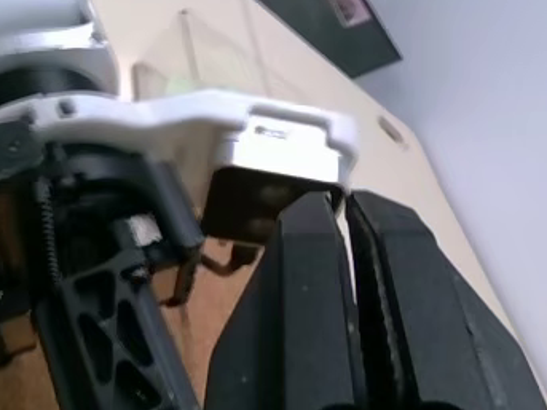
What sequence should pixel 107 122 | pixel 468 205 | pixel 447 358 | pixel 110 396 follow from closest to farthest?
1. pixel 447 358
2. pixel 110 396
3. pixel 107 122
4. pixel 468 205

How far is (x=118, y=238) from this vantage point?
0.155m

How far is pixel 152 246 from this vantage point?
158 mm

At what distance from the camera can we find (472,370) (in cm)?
6.4

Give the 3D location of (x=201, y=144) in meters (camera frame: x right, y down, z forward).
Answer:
(-0.020, -0.017, 0.179)

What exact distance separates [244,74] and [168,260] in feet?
1.290

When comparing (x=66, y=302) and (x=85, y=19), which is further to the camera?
(x=85, y=19)

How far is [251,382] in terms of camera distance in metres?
0.067

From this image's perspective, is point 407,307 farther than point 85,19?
No

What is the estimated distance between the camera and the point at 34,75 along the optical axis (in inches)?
7.05

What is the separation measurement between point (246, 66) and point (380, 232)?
0.481 metres

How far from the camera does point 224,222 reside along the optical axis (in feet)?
0.617

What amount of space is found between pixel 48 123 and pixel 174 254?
45 millimetres

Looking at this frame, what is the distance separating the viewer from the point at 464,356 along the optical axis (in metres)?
0.065

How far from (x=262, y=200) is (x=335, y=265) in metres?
0.105

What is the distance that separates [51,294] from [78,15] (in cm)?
9.1

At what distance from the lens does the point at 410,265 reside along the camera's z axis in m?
0.074

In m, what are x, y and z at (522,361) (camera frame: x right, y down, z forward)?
(0.026, 0.016, 0.067)

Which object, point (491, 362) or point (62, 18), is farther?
point (62, 18)

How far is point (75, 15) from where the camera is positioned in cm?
19.1

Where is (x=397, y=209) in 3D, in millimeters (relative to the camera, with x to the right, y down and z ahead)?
(17, 1, 87)

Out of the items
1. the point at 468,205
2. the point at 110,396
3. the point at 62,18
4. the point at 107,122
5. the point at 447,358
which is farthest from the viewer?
the point at 468,205
